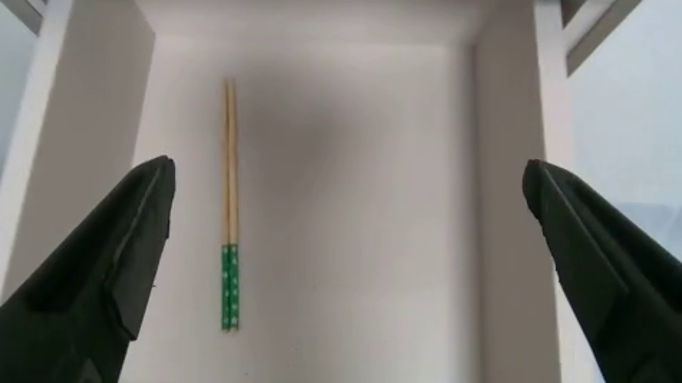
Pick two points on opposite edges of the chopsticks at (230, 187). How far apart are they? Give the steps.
True span ~ 21.9 cm
Edges: (230, 79), (230, 330)
Apparent span = 330 - 79 = 251 px
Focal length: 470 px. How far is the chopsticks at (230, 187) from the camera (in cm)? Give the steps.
Depth = focal length * true span / apparent span = 470 * 21.9 / 251 = 41.0 cm
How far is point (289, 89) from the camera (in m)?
0.420
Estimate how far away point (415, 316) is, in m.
0.375
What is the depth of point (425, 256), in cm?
38.2
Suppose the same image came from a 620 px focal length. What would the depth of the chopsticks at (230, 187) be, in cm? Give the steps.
Depth = focal length * true span / apparent span = 620 * 21.9 / 251 = 54.1 cm
